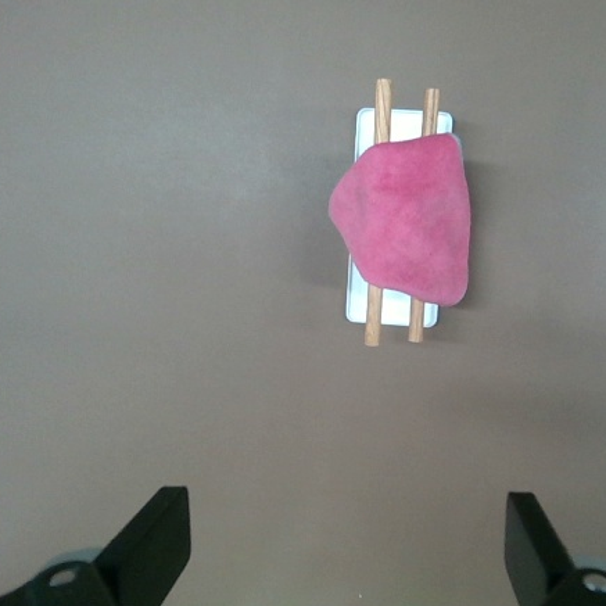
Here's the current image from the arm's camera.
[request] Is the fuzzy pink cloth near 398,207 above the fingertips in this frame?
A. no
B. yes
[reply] B
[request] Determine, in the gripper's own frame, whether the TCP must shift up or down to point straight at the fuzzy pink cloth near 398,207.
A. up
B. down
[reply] A
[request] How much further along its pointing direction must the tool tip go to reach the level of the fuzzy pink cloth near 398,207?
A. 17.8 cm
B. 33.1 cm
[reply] B
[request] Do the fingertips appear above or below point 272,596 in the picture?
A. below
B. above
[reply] B
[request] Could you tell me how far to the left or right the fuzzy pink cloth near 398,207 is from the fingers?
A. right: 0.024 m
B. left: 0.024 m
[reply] A
